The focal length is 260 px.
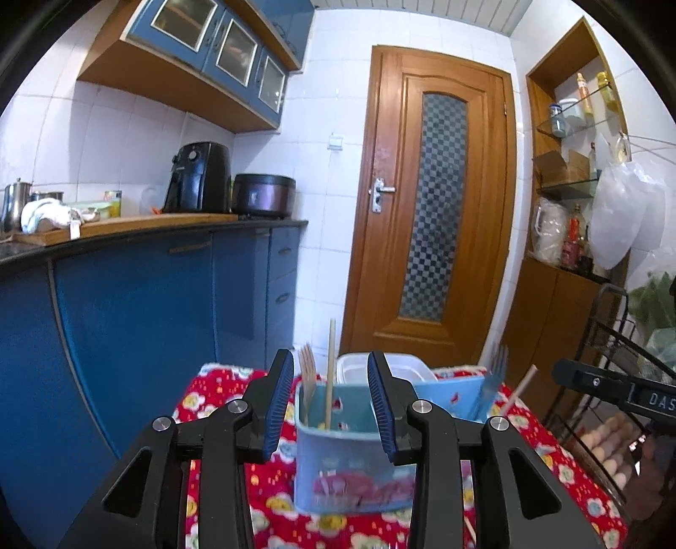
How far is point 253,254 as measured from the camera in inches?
35.88

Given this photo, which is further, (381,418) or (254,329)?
(254,329)

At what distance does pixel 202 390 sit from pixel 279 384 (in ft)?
1.115

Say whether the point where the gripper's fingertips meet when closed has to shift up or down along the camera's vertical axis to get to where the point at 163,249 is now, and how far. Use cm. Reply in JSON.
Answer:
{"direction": "up", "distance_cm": 12.1}

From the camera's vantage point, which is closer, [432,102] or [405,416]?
[405,416]

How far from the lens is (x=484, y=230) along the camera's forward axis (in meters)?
1.200

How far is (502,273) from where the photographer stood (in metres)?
1.231

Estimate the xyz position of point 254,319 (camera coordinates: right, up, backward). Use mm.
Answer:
(-314, -116, -1003)

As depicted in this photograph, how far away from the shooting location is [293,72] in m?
1.153

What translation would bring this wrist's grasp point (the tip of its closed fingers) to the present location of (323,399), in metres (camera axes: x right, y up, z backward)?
(-0.008, -0.059, -0.080)

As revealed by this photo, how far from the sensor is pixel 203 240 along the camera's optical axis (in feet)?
2.008

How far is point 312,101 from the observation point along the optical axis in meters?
1.197

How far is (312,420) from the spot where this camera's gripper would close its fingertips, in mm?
115

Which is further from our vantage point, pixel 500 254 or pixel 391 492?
pixel 500 254

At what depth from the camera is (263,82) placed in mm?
951

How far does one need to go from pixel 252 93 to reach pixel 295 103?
39.6cm

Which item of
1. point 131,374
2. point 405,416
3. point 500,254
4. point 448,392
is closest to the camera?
point 405,416

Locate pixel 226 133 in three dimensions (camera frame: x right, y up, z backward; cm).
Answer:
(-62.4, 91.6, -124.3)

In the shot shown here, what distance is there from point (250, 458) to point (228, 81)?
1.152 meters

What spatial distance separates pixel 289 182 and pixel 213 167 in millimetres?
411

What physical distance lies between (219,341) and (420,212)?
1094 millimetres

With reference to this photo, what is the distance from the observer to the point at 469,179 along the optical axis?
1149 millimetres

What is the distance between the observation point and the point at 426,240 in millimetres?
1279

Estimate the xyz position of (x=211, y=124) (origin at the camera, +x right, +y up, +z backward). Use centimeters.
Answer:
(-65.1, 88.9, -108.7)

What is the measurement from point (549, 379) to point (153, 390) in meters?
1.281

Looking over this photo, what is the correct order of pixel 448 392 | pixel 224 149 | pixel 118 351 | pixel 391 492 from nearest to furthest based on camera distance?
pixel 391 492 → pixel 448 392 → pixel 118 351 → pixel 224 149

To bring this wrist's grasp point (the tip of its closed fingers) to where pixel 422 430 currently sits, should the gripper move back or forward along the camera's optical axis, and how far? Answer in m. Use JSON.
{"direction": "back", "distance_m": 0.061}
